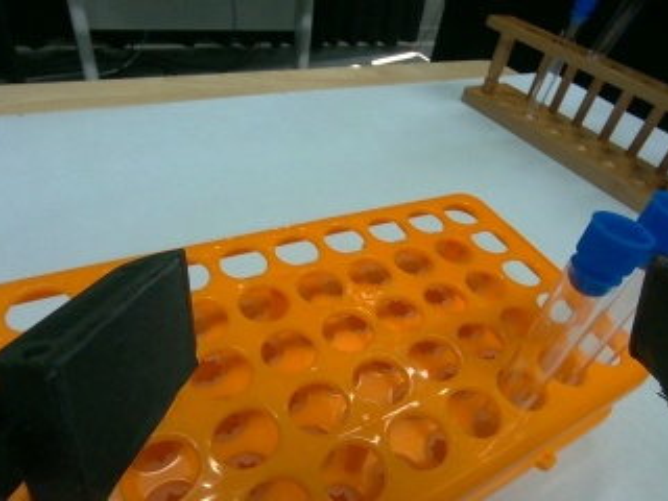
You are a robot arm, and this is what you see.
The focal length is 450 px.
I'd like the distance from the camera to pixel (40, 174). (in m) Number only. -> 0.285
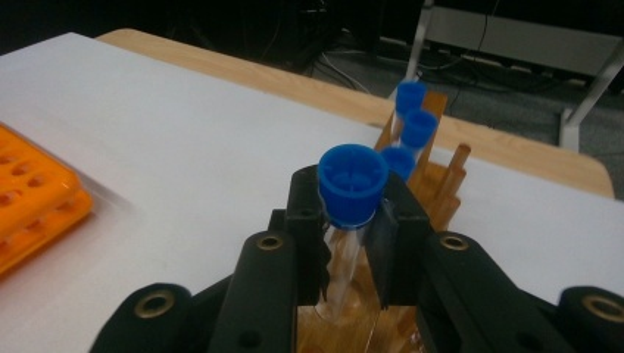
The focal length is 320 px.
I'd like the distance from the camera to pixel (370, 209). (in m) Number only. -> 0.083
